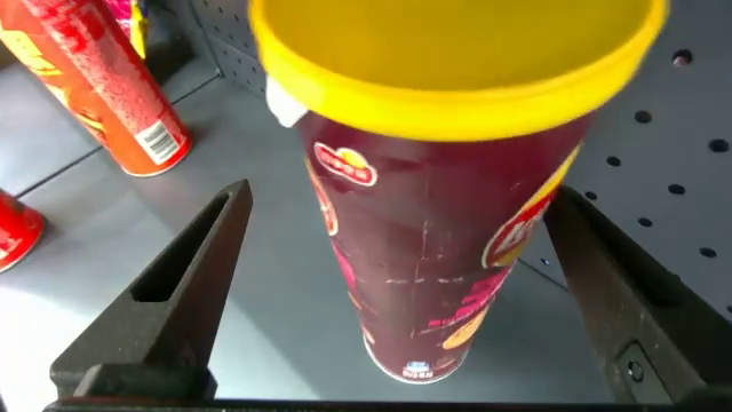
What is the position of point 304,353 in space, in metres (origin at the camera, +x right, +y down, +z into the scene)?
(-0.038, 0.090, 0.234)

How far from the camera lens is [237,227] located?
4.32 inches

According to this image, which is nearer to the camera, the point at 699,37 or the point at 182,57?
the point at 699,37

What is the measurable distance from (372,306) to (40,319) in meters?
0.260

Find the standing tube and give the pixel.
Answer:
[434,263]

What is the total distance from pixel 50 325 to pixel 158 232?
87mm

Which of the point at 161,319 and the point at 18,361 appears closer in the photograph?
the point at 161,319

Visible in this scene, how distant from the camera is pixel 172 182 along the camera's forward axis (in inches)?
12.77

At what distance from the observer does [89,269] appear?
27.7cm

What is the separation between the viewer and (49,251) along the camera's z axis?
288 mm

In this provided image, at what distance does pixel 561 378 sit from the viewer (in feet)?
0.709

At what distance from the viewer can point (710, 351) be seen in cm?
6.6

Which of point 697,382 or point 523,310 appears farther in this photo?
point 523,310

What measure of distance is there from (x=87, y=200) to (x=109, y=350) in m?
0.316

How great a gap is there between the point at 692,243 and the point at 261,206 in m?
0.268

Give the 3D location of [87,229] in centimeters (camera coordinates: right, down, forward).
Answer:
(-22.1, 1.8, 29.9)

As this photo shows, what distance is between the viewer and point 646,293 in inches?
3.18

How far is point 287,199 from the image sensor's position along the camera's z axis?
30.8 cm
